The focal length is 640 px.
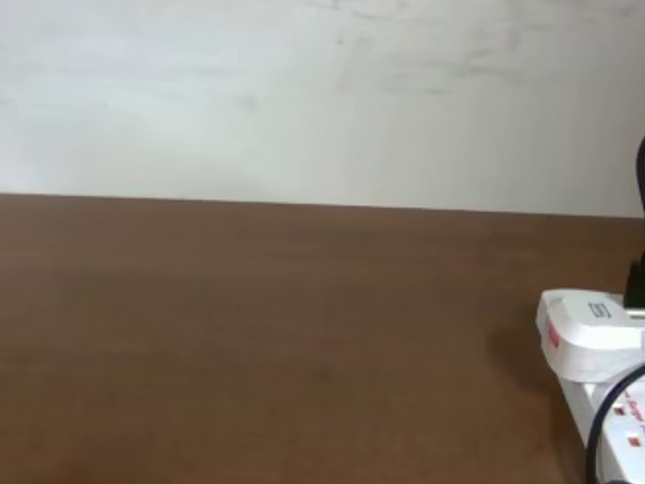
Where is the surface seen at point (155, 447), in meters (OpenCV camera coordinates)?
(-0.089, 0.110, 0.329)

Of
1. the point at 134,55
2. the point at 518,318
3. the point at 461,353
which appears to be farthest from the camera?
the point at 134,55

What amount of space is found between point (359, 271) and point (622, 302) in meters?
0.205

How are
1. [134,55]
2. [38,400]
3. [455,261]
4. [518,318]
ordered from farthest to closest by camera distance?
1. [134,55]
2. [455,261]
3. [518,318]
4. [38,400]

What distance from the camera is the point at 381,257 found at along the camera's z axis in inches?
21.23

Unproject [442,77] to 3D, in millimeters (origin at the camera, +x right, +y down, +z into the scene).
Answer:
(105, -146, 579)

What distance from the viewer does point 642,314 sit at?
14.04 inches

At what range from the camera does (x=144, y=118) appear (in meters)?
0.603

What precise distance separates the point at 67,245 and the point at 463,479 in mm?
384

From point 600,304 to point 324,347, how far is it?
0.551ft

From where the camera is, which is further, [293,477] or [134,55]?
[134,55]

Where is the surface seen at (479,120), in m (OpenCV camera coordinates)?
(0.142, -0.110, 0.595)

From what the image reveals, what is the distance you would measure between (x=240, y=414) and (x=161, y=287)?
161 millimetres

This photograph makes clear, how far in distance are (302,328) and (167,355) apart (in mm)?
94

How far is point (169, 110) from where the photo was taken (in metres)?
0.599

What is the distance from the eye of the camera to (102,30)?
0.568 meters

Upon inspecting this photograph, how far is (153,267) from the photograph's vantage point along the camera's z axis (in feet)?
1.680

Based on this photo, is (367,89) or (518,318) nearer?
(518,318)

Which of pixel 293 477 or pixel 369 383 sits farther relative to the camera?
pixel 369 383

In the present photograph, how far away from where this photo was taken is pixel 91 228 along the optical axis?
0.574 meters

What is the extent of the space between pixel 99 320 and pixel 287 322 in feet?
0.434

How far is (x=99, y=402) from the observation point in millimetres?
360

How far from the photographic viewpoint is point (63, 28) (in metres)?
0.568
